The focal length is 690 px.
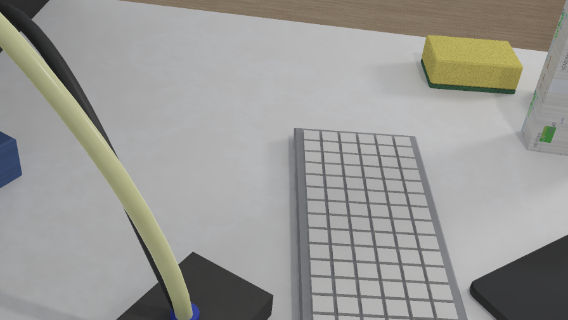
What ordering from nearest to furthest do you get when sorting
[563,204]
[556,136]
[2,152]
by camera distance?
1. [2,152]
2. [563,204]
3. [556,136]

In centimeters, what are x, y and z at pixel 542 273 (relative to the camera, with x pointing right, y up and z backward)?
(21.9, -9.6, -58.3)

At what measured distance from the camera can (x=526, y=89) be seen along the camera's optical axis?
0.862m

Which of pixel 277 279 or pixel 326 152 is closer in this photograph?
pixel 277 279

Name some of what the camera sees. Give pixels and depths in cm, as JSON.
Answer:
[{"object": "sponge", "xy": [470, 65], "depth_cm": 82.3}]

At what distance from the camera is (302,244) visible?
0.579 metres

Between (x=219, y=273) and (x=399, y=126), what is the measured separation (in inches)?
12.73

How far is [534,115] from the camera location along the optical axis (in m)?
0.740

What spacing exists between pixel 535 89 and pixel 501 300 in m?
0.286

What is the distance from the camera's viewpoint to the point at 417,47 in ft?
3.054

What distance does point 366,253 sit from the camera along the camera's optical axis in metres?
0.572

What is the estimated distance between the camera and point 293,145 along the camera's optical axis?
708 millimetres

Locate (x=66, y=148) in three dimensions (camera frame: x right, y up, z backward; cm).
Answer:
(-21.6, 1.2, -68.1)

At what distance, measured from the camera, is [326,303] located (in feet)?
1.717

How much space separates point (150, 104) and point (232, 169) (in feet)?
0.478

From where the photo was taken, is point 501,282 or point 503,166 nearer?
point 501,282

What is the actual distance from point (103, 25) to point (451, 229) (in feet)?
1.744

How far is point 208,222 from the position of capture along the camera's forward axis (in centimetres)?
61.1
